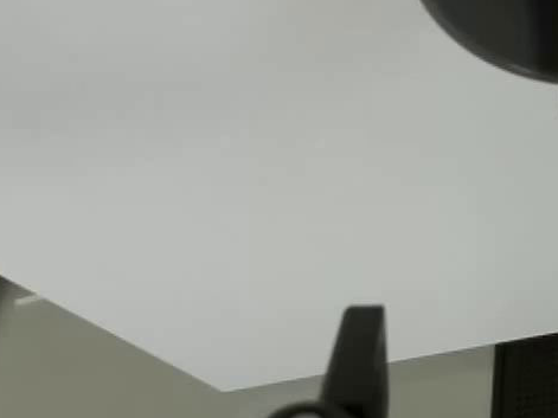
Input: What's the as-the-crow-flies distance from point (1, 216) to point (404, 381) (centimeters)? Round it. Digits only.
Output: 60
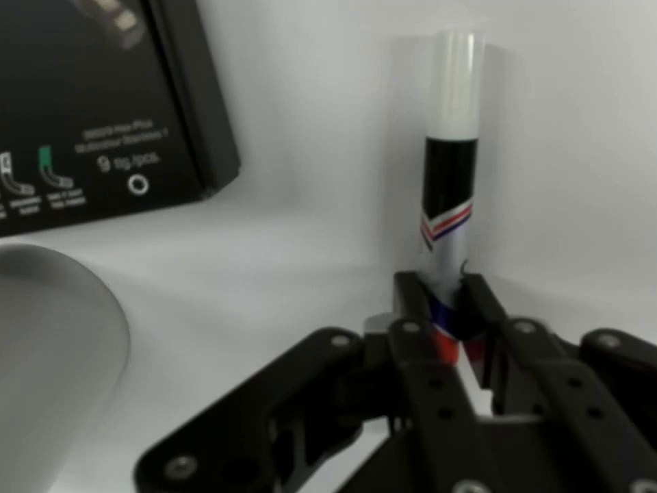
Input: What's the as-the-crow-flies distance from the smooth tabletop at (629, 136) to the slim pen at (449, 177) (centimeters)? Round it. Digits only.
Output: 6
